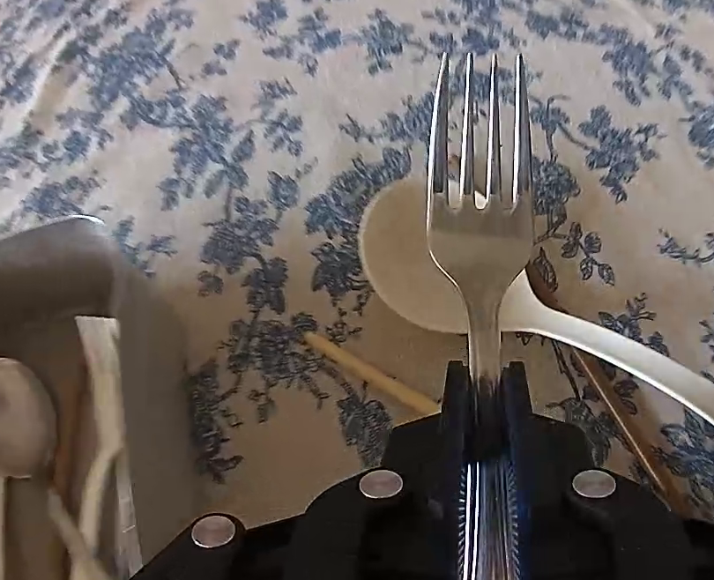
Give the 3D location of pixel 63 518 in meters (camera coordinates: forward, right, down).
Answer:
(0.167, -0.113, 0.084)

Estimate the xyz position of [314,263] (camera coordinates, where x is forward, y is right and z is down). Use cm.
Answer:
(21.4, -1.7, -1.0)

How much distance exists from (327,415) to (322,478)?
0.022m

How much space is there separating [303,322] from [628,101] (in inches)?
7.44

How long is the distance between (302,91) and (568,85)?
5.33 inches

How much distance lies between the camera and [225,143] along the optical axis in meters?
0.254

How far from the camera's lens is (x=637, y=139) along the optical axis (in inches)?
8.74

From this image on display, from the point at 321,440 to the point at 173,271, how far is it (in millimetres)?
96

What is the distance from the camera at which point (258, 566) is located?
0.073 metres

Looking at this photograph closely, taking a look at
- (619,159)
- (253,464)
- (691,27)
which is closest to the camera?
(253,464)

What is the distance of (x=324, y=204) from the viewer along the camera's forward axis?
22.7 cm

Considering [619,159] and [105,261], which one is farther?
[619,159]

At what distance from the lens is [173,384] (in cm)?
18.1

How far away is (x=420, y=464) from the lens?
0.294 feet

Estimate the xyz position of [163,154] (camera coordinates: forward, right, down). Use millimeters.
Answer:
(256, -100, -65)

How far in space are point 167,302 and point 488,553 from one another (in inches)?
6.15

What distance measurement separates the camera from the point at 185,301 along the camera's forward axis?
215 millimetres

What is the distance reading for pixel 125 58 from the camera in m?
0.306

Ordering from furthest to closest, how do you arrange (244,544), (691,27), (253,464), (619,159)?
(691,27) > (619,159) > (253,464) > (244,544)

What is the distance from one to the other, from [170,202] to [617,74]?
0.768 ft

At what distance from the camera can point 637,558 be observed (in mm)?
59

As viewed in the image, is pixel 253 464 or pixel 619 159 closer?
pixel 253 464
